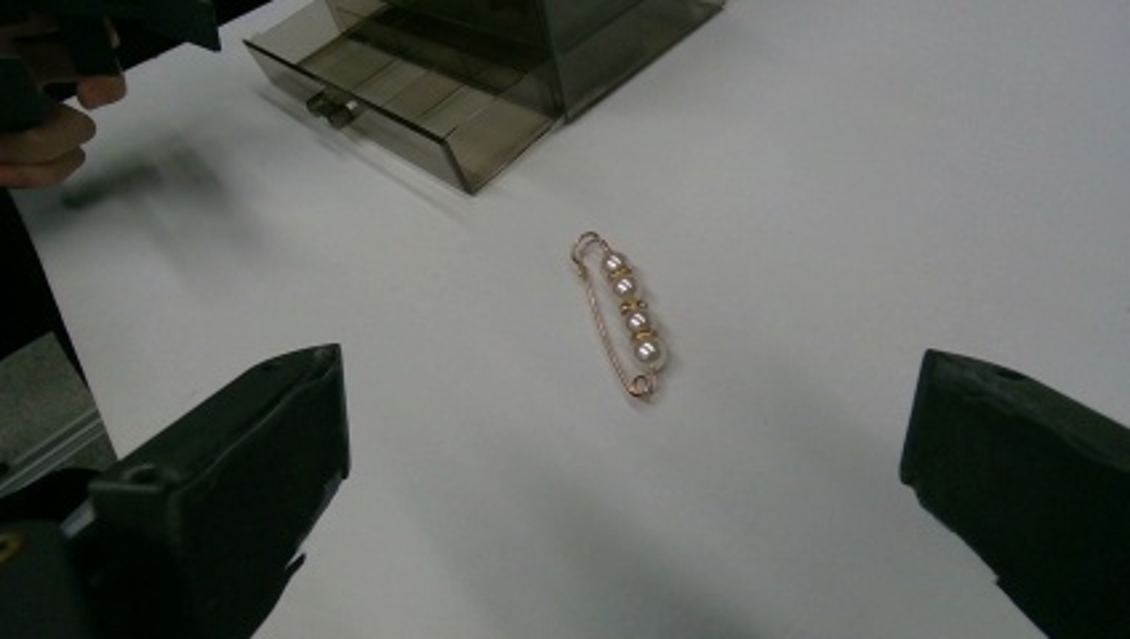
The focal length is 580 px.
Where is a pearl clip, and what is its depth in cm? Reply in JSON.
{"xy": [648, 350], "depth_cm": 18.5}
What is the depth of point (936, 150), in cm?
22.0
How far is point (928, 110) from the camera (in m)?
0.234
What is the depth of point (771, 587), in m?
0.142
